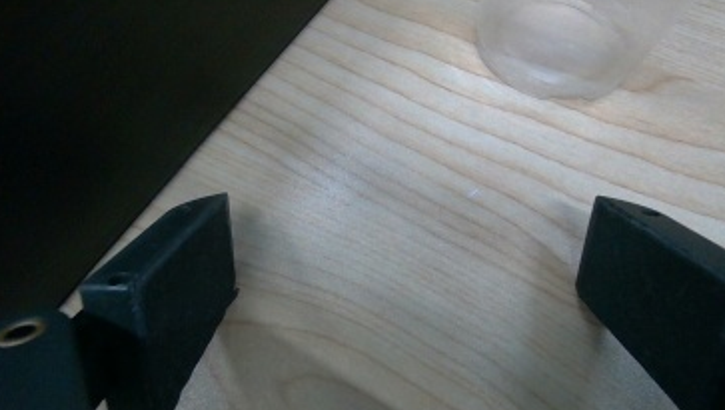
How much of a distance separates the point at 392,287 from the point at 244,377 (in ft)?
0.12

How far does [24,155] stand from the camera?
7.4cm

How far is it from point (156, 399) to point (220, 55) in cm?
8.0

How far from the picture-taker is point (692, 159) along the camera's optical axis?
11.6 centimetres

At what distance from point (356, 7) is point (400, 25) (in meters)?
0.02

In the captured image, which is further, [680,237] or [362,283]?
[362,283]

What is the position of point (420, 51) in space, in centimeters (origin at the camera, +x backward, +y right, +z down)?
(-13.6, 1.8, -4.8)

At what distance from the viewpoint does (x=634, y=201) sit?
11.1 centimetres

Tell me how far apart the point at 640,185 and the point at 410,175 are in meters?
0.06

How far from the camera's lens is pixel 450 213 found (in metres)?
0.11

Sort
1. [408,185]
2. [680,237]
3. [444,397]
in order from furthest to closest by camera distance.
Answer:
1. [408,185]
2. [444,397]
3. [680,237]

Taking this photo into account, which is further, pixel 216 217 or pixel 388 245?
pixel 388 245

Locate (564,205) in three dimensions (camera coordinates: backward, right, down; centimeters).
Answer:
(-11.1, 5.2, 0.0)

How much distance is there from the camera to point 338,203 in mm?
112

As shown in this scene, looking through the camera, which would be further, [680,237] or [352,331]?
[352,331]

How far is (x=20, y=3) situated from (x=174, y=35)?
0.03 m

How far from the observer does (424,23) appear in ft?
0.46

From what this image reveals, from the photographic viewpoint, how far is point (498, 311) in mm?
99

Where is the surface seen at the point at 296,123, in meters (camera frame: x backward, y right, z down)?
(-0.123, -0.019, -0.023)

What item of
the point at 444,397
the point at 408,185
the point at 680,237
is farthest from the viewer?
the point at 408,185

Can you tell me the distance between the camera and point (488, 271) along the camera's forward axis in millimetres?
103

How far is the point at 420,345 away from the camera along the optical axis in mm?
96

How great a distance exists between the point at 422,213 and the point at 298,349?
0.04 m
